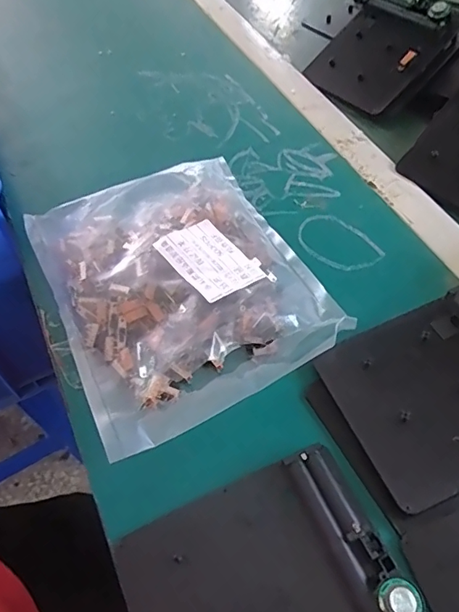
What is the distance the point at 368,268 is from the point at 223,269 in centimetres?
11.9

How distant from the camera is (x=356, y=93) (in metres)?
0.506

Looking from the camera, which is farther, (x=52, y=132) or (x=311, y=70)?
(x=311, y=70)

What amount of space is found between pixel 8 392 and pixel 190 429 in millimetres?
389

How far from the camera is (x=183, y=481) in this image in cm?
27.7

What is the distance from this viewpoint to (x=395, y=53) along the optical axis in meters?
0.501

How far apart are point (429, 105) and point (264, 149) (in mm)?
195

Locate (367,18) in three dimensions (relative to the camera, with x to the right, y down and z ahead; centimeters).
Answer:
(15.3, -31.9, 53.1)

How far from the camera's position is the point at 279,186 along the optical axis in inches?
16.79

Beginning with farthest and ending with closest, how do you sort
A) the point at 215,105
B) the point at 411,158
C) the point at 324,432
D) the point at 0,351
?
1. the point at 0,351
2. the point at 215,105
3. the point at 411,158
4. the point at 324,432

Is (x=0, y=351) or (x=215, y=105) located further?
(x=0, y=351)

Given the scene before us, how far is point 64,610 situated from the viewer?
0.402m

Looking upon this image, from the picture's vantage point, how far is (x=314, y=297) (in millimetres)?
335

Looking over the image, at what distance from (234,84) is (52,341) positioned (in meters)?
0.348

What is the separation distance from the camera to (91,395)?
297 millimetres

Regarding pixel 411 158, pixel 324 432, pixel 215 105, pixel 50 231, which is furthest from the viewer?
pixel 215 105

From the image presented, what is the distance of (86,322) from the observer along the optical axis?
12.78 inches

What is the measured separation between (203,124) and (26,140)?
174mm

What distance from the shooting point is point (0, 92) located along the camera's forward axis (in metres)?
0.510

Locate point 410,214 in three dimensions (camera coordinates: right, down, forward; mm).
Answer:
(154, -78, 408)

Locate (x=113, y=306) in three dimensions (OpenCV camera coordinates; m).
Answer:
(-0.078, 0.001, 0.324)

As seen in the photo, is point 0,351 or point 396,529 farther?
point 0,351

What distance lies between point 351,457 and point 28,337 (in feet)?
1.338
